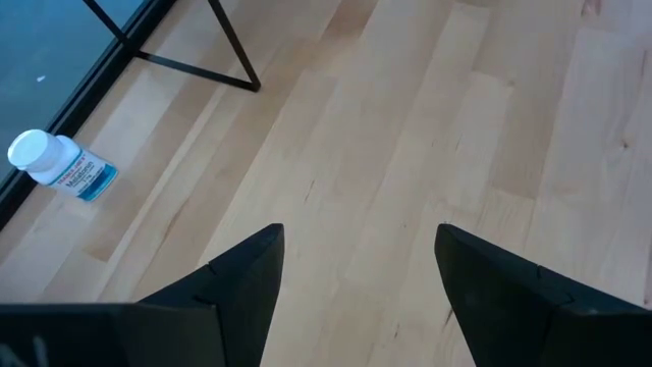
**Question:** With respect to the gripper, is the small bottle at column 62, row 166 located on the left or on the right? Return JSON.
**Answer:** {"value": "left"}

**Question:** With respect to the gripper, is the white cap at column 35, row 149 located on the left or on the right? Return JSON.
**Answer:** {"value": "left"}

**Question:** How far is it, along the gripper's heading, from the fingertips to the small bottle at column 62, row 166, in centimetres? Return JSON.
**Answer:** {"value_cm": 21.4}

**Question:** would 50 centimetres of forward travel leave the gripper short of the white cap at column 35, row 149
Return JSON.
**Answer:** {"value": false}

